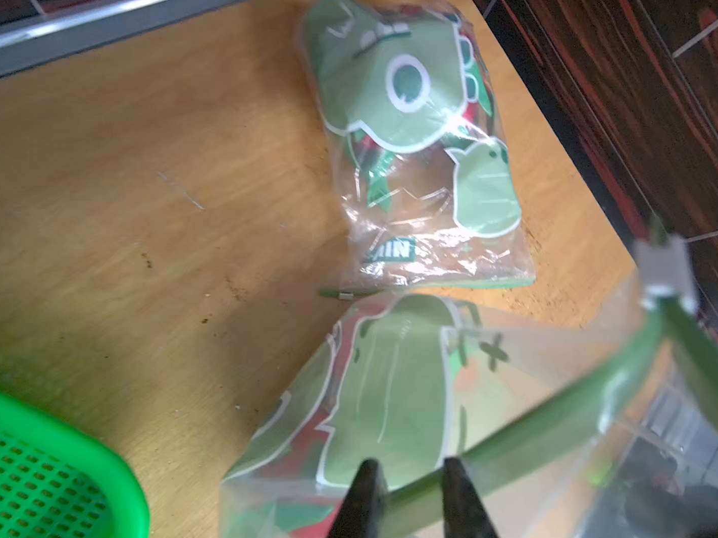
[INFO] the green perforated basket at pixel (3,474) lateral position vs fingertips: 28.8 centimetres left
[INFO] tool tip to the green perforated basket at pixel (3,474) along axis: 9.7 centimetres
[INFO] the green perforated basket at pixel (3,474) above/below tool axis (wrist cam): 13.6 centimetres down
